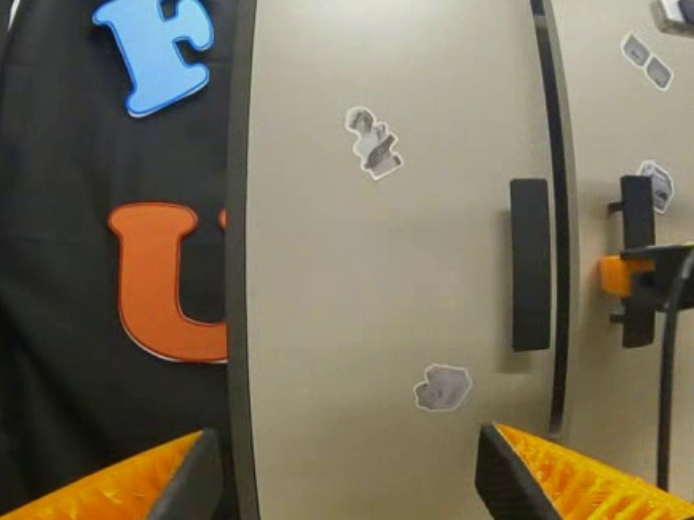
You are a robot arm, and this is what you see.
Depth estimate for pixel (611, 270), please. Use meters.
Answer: ~0.352 meters
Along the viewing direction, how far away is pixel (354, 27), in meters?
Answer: ~0.368 meters
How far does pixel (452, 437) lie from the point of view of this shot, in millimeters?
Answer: ~377 millimeters
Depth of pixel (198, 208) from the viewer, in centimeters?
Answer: ~78.6 centimeters
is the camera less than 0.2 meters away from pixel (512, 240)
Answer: No
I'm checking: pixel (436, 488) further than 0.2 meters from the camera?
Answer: Yes
